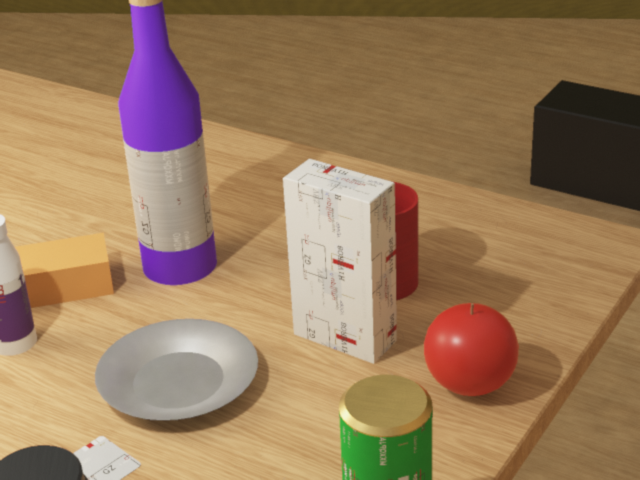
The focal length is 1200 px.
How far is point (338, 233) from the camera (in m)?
1.022
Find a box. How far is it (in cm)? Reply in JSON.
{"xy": [342, 258], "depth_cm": 103.4}
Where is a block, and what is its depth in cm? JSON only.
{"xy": [66, 270], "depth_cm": 116.2}
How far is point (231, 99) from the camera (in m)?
3.757
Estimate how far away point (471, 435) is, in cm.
98.9
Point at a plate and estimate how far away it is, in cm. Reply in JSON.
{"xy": [176, 369], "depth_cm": 107.4}
